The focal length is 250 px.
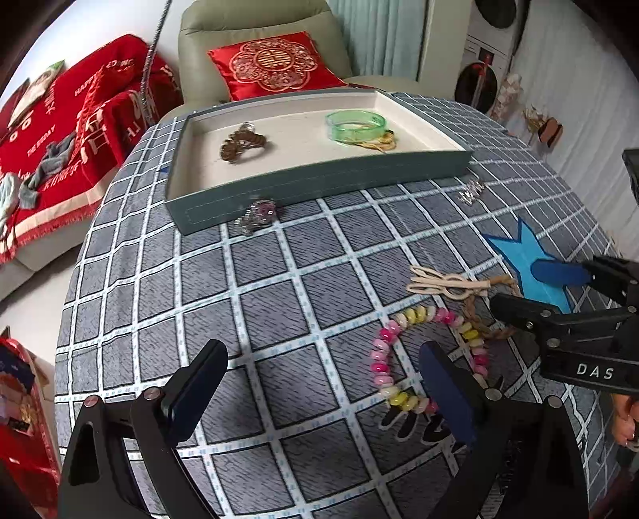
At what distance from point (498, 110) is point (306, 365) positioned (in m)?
2.293

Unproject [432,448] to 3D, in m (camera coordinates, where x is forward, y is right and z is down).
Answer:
(0.094, 0.057, 0.091)

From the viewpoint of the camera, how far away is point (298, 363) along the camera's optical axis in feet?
0.399

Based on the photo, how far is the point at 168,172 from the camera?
0.526 feet

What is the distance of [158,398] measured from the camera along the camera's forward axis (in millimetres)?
62

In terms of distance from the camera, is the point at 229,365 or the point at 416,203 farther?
the point at 416,203

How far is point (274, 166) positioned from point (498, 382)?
24.7cm

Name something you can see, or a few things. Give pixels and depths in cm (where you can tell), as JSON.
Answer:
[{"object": "red blanket", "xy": [80, 115]}, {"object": "pink-and-yellow bead bracelet", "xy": [380, 356]}, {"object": "tray", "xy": [319, 180], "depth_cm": 17.6}]

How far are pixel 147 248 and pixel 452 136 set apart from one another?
32.7 centimetres

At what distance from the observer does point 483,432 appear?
4.8 centimetres

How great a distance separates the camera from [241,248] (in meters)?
0.163

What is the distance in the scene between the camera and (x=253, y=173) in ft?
0.682

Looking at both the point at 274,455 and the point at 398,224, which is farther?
the point at 398,224

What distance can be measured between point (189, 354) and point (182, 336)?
0.013m

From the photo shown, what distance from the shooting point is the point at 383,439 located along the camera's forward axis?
0.099 metres

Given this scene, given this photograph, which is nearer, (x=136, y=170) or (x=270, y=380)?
(x=270, y=380)

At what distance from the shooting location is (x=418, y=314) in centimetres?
13.2

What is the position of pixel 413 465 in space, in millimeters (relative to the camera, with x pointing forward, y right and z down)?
(90, 46, 97)
